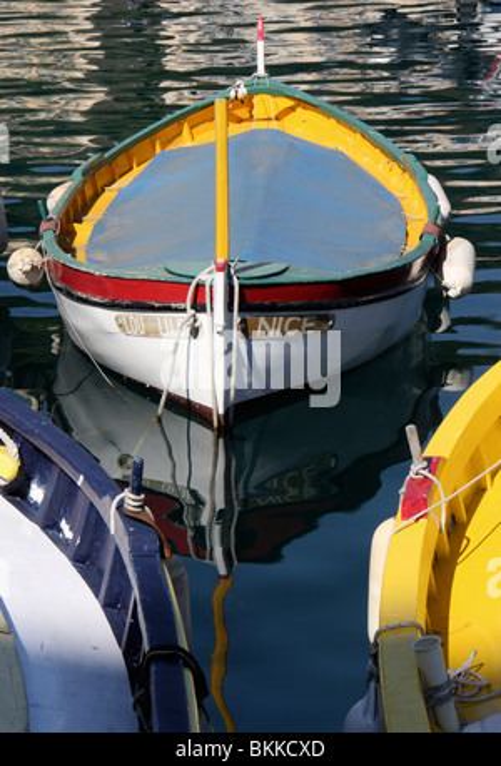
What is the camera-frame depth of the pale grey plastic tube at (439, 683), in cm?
501.2
